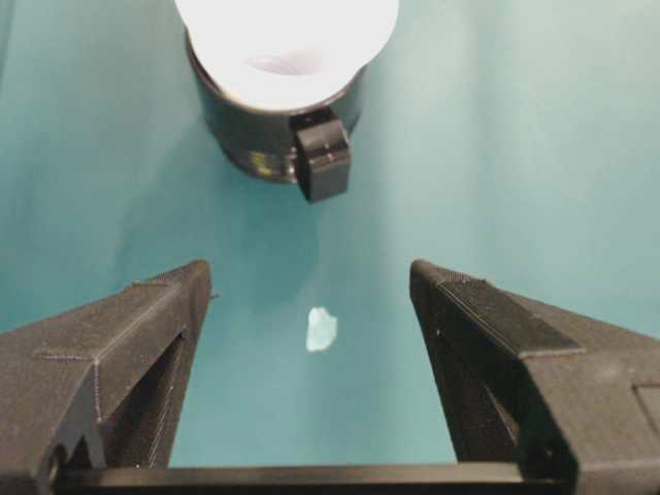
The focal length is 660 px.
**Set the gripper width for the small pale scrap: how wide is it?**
0.013 m

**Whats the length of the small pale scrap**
0.019 m

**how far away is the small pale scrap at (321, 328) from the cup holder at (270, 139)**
0.081 m

